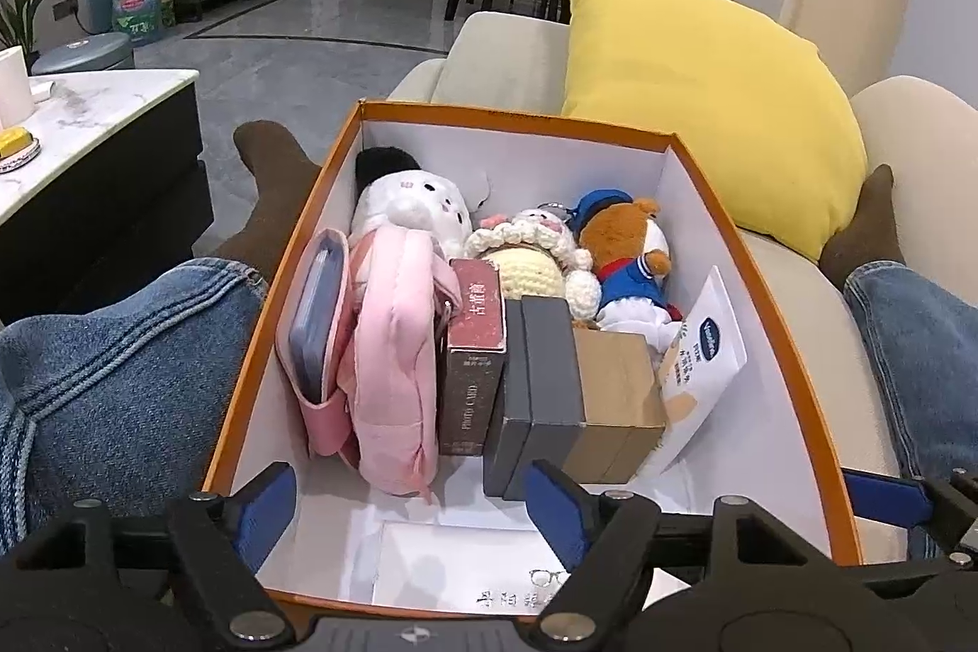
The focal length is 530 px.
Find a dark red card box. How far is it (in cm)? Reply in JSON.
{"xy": [475, 355], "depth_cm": 21.0}
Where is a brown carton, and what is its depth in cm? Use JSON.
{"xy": [614, 383], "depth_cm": 23.5}
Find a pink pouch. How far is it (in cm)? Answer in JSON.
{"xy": [394, 334], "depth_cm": 18.9}
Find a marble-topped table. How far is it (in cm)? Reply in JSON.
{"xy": [57, 114], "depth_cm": 57.8}
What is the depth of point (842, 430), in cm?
28.6
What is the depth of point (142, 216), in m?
0.689
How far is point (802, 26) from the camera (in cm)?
128.9
